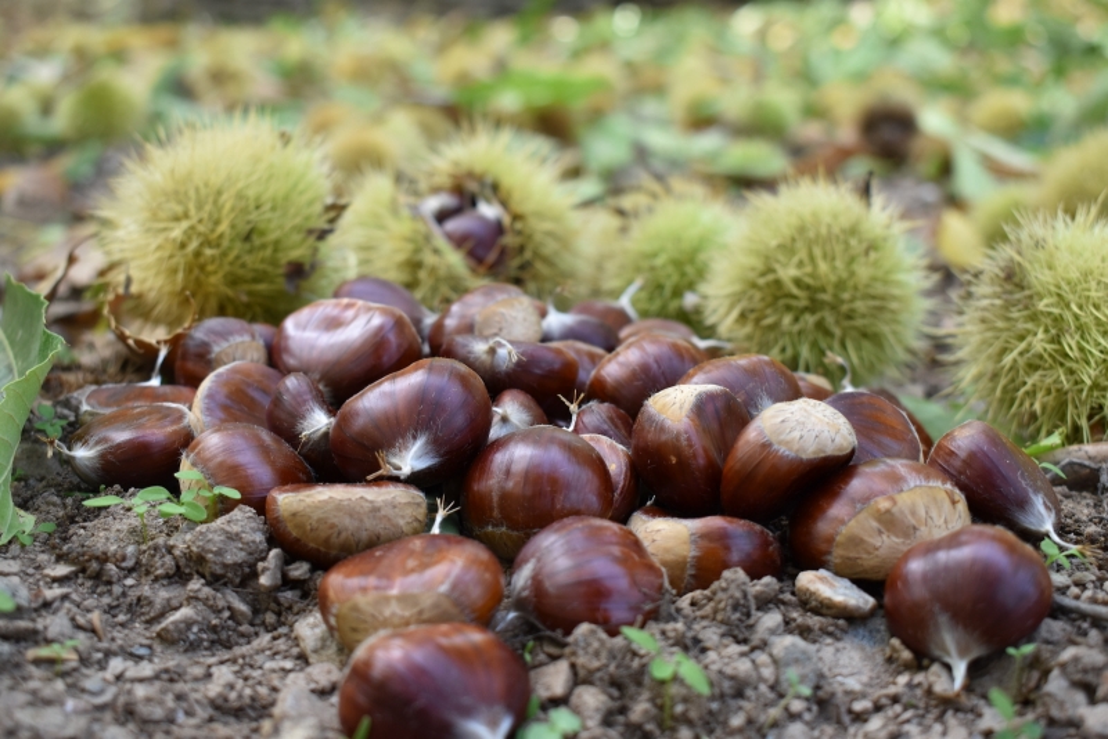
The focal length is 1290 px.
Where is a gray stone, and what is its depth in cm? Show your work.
Position in the image: (833, 595)
Opposite edges: (797, 583), (876, 609)
Size in the image = sqrt((876 - 797)^2 + (609 - 583)^2) = 83 px
Actual size ≈ 1.6 cm
Distance from the camera = focal length * actual size / size in the image = 1290 * 1.6 / 83 = 24.9 cm
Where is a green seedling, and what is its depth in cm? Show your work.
Position in the image: (669, 671)
Opposite edges: (629, 626), (702, 695)
Size in the image = sqrt((702 - 629)^2 + (695 - 626)^2) = 100 px
Actual size ≈ 1.7 cm
Distance from the camera = focal length * actual size / size in the image = 1290 * 1.7 / 100 = 21.9 cm
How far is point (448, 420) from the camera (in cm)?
25.8
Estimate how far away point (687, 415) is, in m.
0.261
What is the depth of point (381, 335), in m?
0.295
